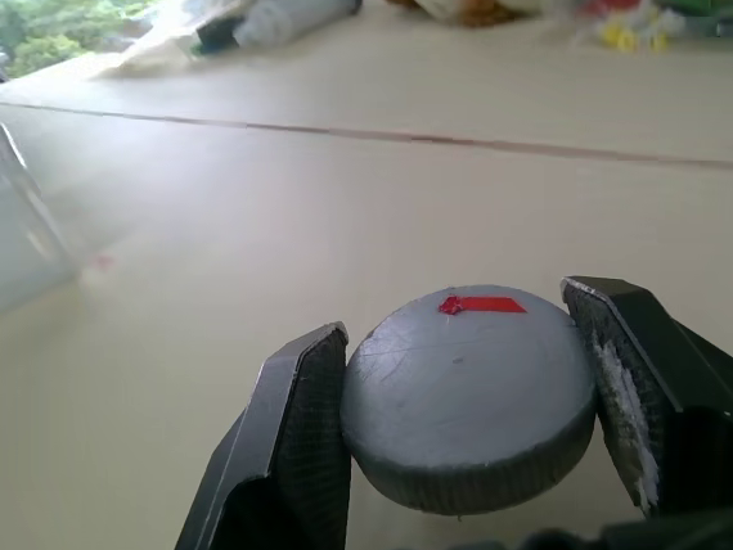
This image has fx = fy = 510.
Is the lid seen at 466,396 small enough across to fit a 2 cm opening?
No.
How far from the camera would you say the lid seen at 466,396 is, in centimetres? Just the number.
8.2
